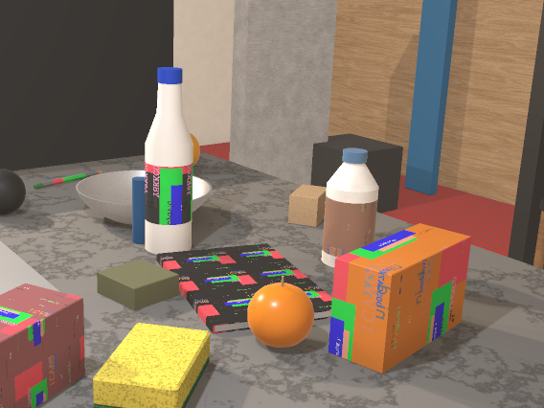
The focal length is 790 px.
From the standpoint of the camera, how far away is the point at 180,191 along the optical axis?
98.0 cm

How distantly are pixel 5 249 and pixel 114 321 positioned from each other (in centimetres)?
23.2

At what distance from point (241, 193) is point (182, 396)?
67.6 centimetres

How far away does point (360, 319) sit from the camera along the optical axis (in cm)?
72.7

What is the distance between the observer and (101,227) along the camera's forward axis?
1091 mm

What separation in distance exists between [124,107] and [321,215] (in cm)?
60.6

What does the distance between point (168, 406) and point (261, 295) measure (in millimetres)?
163

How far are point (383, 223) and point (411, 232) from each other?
35.3 cm

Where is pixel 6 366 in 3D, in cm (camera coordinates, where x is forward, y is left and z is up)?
(59.8, 20.2, -12.4)

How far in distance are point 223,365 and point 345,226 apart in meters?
0.299

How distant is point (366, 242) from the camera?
97.5 cm

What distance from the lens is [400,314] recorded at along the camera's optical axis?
28.61 inches

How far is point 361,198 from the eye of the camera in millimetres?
954

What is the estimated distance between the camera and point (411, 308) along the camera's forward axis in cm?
74.1

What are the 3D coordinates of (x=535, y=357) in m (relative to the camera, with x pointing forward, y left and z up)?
(0.772, -0.257, -0.150)

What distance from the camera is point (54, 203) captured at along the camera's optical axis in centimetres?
119.0

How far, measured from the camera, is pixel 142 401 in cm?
62.8

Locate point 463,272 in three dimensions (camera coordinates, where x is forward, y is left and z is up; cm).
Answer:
(81.7, -19.7, -7.1)
